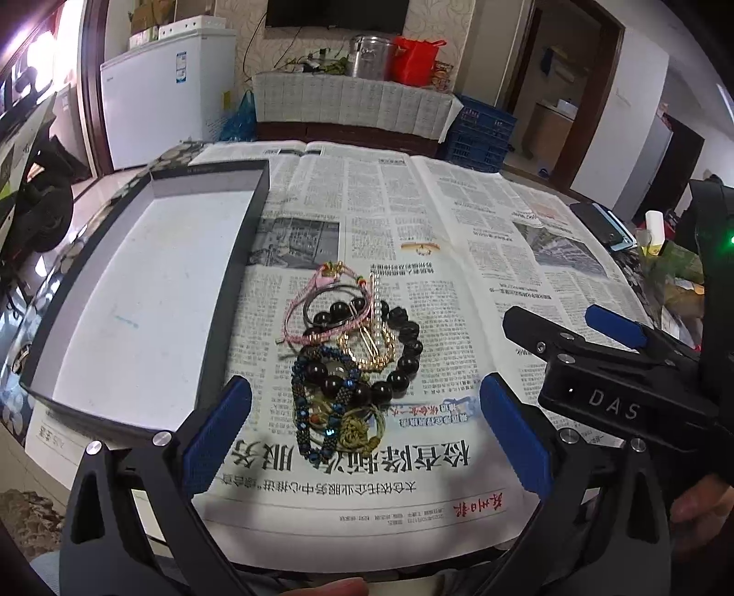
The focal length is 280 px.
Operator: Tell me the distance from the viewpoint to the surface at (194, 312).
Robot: 18.6 cm
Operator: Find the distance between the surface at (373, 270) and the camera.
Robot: 24.5 cm
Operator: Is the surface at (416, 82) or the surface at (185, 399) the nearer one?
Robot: the surface at (185, 399)
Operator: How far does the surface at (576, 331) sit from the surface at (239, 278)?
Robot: 32.1 cm
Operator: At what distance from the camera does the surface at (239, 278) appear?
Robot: 20.0 cm
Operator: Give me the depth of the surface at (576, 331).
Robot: 23.1 cm
